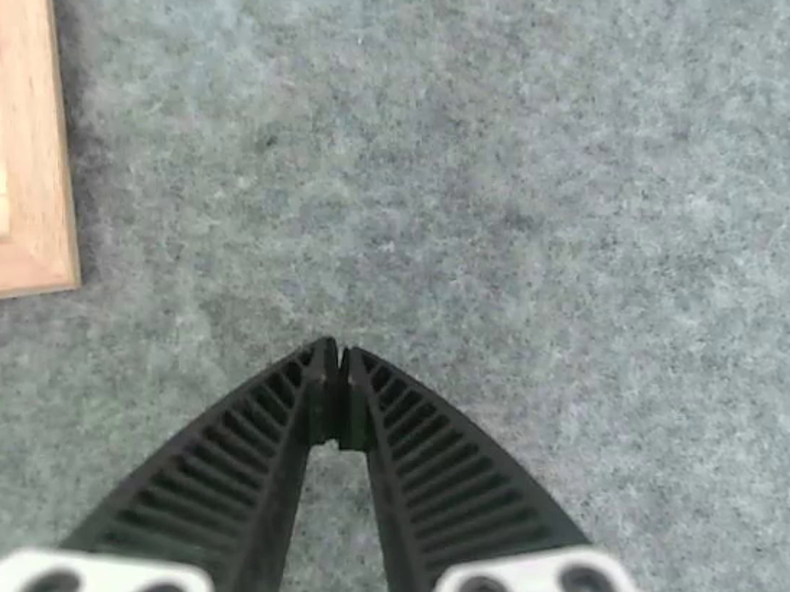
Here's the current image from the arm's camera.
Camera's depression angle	74°
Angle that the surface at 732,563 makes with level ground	0°
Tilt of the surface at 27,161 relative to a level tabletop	9°
